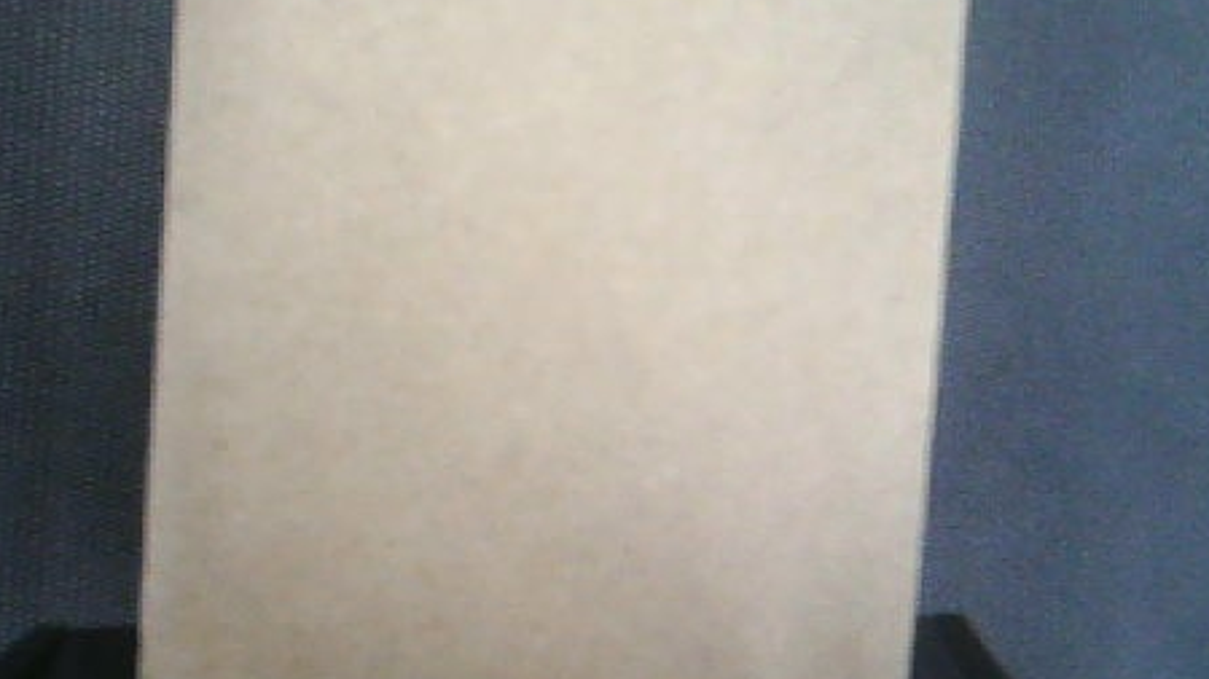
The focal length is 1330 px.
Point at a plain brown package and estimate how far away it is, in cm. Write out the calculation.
Pixel: (570, 38)
Endpoints: (161, 357), (928, 400)
Apparent span = √((928 - 161)² + (400 - 357)²) = 768 px
Physical span ≈ 4.9 cm
Distance = focal length · physical span / apparent span = 1330 · 4.9 / 768 = 8.5 cm
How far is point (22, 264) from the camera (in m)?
0.27
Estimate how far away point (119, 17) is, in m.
0.27
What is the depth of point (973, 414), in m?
0.35
